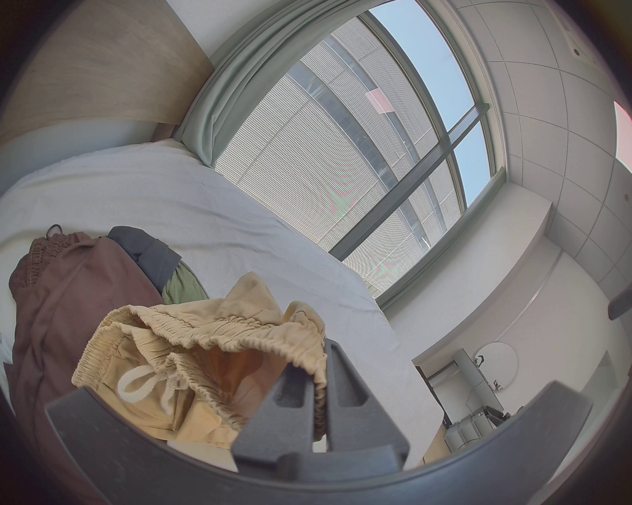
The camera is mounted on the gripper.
So how far away from us is point 281,194 in this picture?
About 1.24 m
If I'm looking through this camera, how far away is point 287,119?
About 0.93 m
How much is the distance from point 355,285 to point 265,176?
About 1.08 m
How far from the camera would you say point 205,186 is?
About 0.66 m
